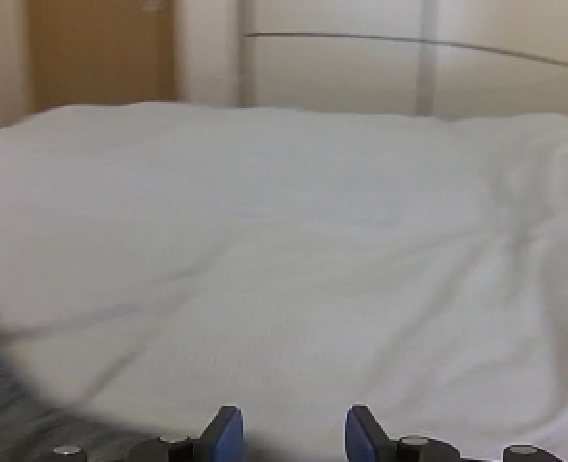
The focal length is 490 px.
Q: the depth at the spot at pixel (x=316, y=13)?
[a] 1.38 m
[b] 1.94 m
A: [b]
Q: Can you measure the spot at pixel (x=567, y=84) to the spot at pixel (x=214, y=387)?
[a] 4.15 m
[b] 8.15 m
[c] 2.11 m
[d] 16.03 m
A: [c]
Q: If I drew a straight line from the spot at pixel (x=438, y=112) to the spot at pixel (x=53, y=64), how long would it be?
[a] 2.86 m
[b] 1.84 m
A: [b]
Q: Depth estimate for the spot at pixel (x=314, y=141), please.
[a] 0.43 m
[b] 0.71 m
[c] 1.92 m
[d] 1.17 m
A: [b]
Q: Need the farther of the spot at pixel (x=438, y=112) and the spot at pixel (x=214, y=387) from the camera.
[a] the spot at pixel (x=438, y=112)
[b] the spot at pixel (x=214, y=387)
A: [a]
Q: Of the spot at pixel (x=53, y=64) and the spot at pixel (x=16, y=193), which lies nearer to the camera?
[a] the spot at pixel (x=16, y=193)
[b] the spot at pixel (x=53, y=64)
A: [a]
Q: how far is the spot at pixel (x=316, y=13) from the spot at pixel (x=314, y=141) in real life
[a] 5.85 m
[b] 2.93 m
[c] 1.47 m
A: [c]
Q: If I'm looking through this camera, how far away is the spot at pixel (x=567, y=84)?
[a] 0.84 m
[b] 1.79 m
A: [b]
